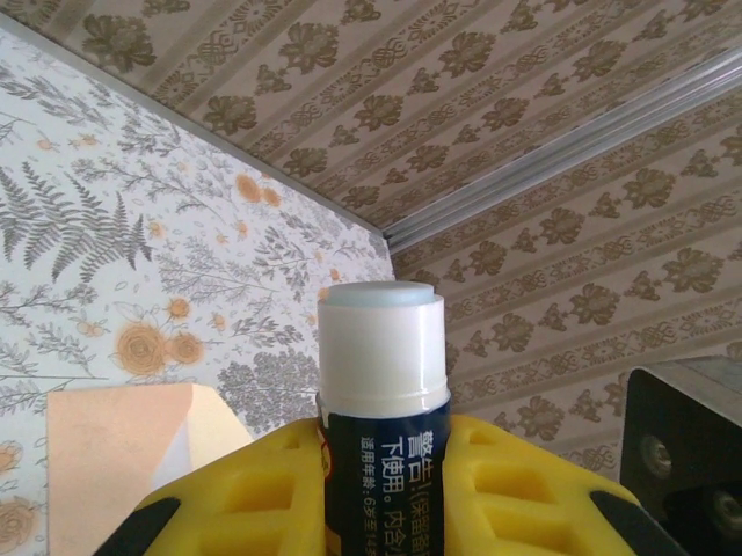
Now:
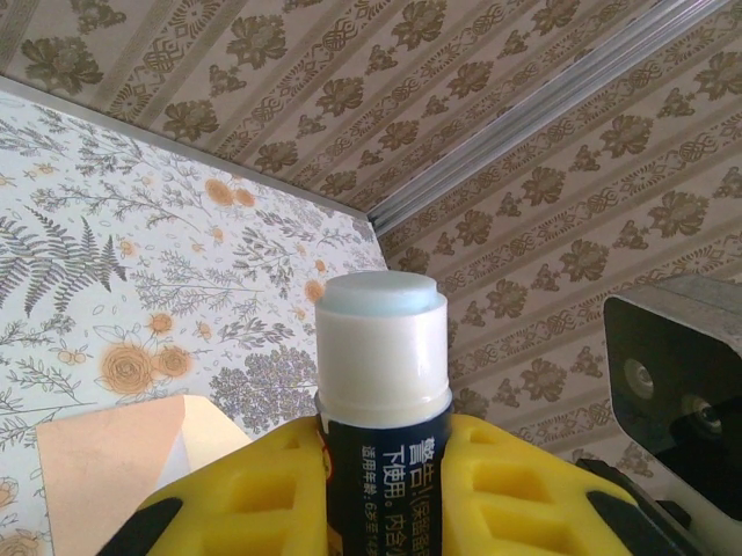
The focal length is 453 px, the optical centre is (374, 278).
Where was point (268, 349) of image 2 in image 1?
[277, 349]
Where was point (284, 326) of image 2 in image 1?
[295, 329]
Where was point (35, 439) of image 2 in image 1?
[45, 407]
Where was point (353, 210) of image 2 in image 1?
[369, 225]
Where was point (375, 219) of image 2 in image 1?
[389, 237]
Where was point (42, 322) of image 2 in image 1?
[66, 290]
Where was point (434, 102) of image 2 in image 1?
[466, 131]
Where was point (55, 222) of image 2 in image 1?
[91, 193]
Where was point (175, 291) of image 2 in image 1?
[196, 278]
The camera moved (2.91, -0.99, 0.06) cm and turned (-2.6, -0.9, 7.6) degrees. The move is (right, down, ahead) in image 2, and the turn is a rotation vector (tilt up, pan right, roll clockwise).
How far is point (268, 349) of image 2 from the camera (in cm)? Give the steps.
Same point in image 1: (277, 349)
Lens distortion: small
Without the rotation = (277, 349) rotated by (2.6, 0.9, -7.6) degrees = (294, 340)
Disparity in x = 294 − 268 = 26 px
Pixels from centre = 294 − 374 = -80 px
Depth = (focal length × move right − pixels from centre × move ahead) / disparity = (453 × 2.91 − (-80) × 0.06) / 26 = (1318.23 − (-4.8)) / 26 = 1323.03 / 26 = 50.9 cm
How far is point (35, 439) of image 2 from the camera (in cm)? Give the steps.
Same point in image 1: (45, 407)
Lens distortion: small
Without the rotation = (45, 407) rotated by (2.6, 0.9, -7.6) degrees = (78, 424)
Disparity in x = 78 − 35 = 43 px
Pixels from centre = 78 − 374 = -296 px
Depth = (focal length × move right − pixels from centre × move ahead) / disparity = (453 × 2.91 − (-296) × 0.06) / 43 = (1318.23 − (-17.76)) / 43 = 1335.99 / 43 = 31.1 cm
